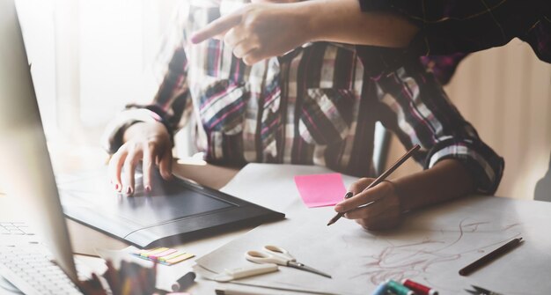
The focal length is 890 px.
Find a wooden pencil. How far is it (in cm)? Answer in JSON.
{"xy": [381, 177], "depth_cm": 130.8}
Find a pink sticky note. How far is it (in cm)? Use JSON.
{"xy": [320, 189], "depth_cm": 140.9}
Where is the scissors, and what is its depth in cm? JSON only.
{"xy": [279, 259], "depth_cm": 120.9}
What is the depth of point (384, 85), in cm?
144.3
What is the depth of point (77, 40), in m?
1.354
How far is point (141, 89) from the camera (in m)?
1.426
